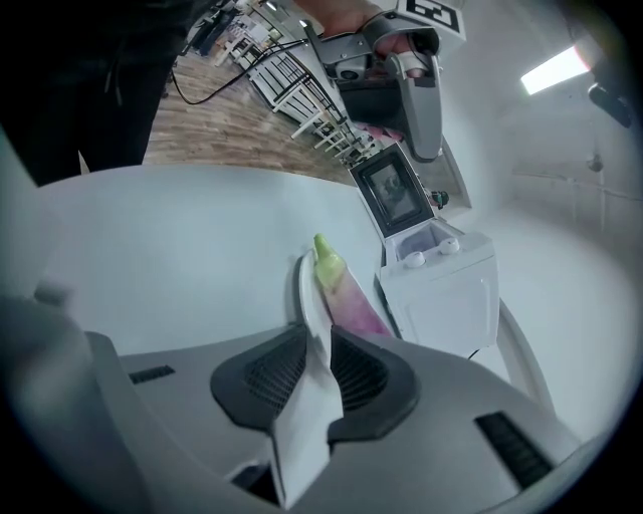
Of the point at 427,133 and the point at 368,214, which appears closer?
the point at 427,133

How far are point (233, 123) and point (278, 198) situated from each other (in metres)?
2.017

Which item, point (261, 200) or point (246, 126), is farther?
point (246, 126)

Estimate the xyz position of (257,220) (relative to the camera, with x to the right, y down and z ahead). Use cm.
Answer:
(-5.4, -2.8, 12.6)

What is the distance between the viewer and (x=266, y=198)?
145 millimetres

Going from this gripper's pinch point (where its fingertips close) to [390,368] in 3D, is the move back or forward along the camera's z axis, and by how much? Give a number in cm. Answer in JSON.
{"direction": "back", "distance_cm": 5.8}

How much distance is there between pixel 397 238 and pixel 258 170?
2.051 ft

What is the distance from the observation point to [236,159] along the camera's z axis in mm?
1182

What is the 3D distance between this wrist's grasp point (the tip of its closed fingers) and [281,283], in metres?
0.040

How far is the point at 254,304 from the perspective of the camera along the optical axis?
0.097 m

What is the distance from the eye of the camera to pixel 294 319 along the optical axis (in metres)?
0.126

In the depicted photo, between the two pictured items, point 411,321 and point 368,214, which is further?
point 368,214

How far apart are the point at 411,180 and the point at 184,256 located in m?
0.723

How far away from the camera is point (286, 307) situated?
0.388ft

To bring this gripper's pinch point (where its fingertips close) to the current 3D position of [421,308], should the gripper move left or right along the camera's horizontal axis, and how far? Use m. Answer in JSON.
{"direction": "right", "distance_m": 0.223}

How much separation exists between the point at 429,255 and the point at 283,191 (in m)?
0.305

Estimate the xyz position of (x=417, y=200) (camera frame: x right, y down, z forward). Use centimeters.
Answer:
(41.1, -21.7, 55.3)

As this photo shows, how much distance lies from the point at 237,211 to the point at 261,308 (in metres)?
0.078

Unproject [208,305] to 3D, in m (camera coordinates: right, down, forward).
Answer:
(-0.062, 0.030, 0.072)

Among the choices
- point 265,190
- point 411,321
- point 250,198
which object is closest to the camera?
point 250,198

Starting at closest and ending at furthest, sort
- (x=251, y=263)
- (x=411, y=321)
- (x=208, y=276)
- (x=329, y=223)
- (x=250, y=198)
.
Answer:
(x=208, y=276), (x=251, y=263), (x=250, y=198), (x=329, y=223), (x=411, y=321)

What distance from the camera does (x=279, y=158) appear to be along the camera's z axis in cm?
181.1

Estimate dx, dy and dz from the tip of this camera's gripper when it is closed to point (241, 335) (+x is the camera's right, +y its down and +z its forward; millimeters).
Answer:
(-40, -2, -26)

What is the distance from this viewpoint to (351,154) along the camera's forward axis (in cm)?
468.5

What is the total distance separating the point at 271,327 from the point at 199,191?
0.111 metres

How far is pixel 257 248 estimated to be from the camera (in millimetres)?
116

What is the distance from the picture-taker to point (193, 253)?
0.074 metres
